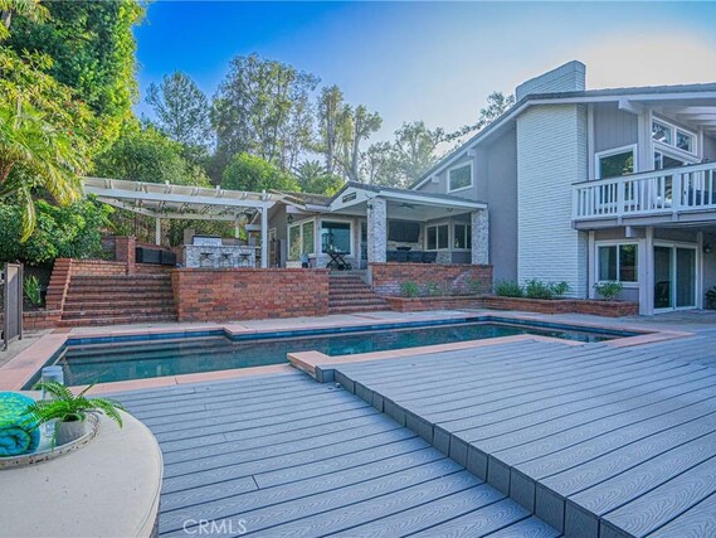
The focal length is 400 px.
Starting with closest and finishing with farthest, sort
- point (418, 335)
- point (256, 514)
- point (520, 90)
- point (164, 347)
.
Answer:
point (256, 514), point (164, 347), point (418, 335), point (520, 90)

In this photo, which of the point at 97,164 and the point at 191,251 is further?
the point at 97,164

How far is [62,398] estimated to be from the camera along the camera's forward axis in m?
1.71

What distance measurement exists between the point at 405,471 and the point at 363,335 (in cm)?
570

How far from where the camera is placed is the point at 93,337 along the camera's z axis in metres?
6.30

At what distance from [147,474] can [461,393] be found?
253 cm

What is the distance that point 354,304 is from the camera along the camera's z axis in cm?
1063

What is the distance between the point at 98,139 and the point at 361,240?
8836 millimetres

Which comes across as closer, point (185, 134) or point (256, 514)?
point (256, 514)

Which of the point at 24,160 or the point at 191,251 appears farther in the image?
the point at 191,251

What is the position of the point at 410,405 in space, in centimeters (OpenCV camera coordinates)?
(39, 102, 301)

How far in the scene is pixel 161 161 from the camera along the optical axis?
15304mm

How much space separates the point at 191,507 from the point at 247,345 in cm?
495

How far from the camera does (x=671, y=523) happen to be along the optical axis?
1.70m

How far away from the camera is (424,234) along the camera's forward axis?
1677 centimetres

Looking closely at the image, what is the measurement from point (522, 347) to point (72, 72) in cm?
1186

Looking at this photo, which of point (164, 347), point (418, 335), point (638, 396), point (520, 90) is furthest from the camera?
point (520, 90)

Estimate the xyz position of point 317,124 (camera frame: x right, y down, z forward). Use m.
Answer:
(-2.95, -10.50, 28.84)

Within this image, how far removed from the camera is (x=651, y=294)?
32.6 ft

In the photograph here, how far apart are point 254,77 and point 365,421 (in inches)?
1126

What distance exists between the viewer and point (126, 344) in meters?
6.42

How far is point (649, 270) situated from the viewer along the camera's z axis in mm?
9981

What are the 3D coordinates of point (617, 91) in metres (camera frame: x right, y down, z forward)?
(6.18, -4.24, 9.78)
